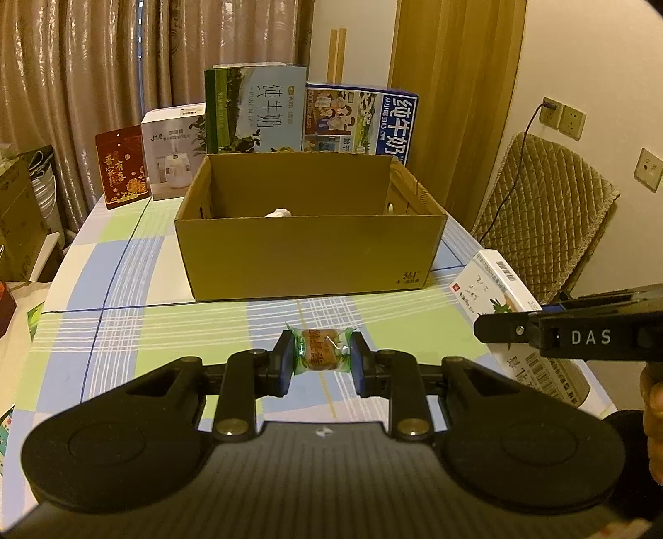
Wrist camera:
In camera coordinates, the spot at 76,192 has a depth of 121.0 cm.
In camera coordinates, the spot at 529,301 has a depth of 16.7 cm.
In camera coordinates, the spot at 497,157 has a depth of 96.9 cm.
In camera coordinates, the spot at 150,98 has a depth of 111.6 cm.
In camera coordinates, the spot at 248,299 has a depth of 41.3 cm.
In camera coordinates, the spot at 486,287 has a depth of 18.5 cm.
